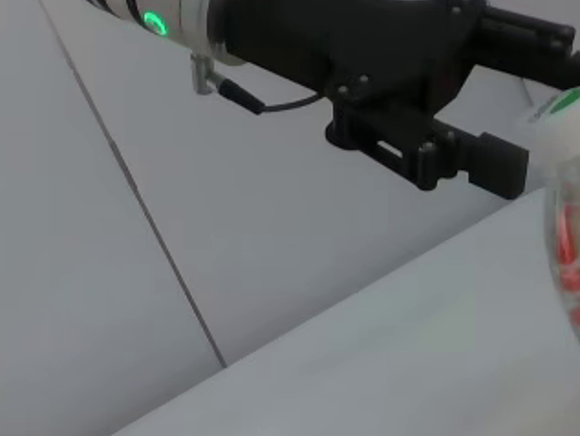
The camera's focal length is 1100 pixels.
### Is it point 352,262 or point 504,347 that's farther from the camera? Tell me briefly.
Point 352,262 is more distant.

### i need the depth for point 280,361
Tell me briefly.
Somewhere near 884mm.

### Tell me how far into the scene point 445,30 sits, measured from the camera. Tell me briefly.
The depth is 441mm.

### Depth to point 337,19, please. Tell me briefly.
I'd say 455mm.

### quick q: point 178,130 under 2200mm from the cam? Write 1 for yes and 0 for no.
1

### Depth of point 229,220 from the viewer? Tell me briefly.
It's roughly 946mm from the lens.

